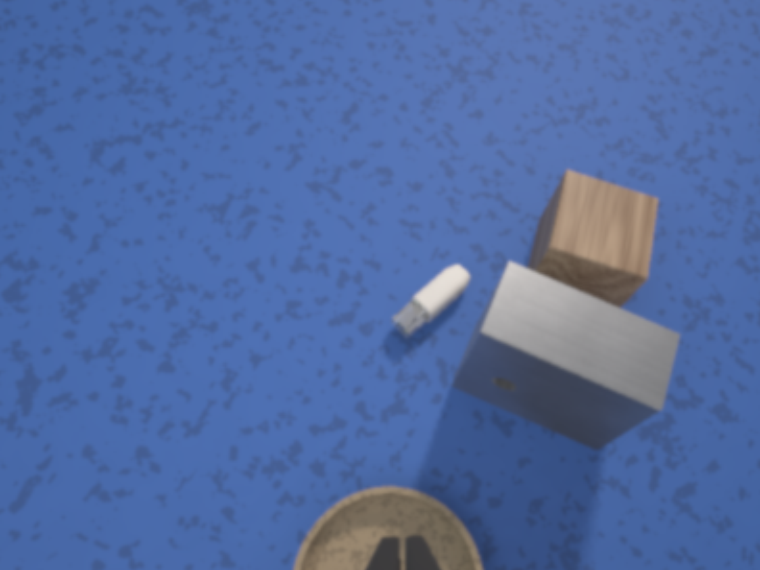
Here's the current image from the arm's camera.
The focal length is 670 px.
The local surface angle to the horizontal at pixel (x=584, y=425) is 90 deg.
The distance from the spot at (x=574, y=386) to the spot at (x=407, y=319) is 9.2 cm.
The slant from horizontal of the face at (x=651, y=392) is 1 deg.
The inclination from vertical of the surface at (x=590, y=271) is 1 deg.
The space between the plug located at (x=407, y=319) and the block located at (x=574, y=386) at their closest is 1.7 cm.
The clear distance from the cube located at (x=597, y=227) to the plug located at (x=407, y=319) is 3.0 cm.
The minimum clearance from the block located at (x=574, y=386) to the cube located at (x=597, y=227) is 2.9 cm.
